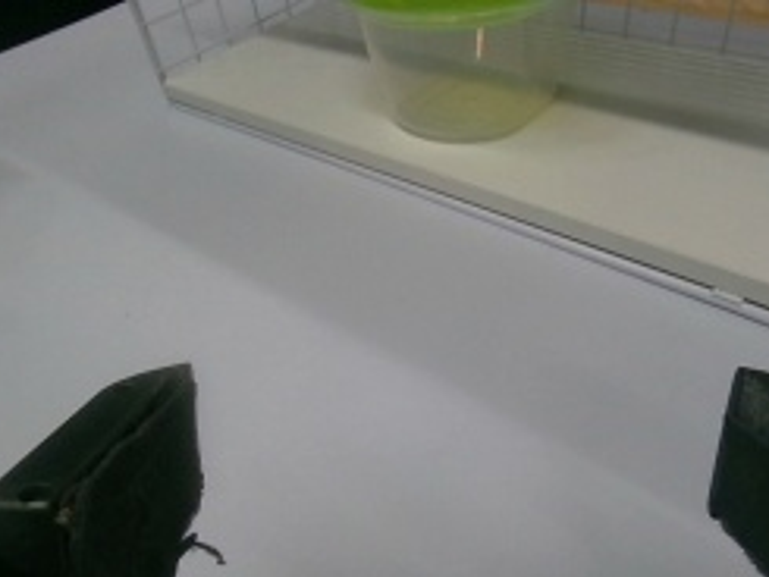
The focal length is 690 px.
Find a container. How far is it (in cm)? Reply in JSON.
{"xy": [466, 54], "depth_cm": 26.8}
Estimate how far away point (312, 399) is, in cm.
22.8
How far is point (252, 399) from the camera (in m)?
0.23
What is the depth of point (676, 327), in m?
0.23
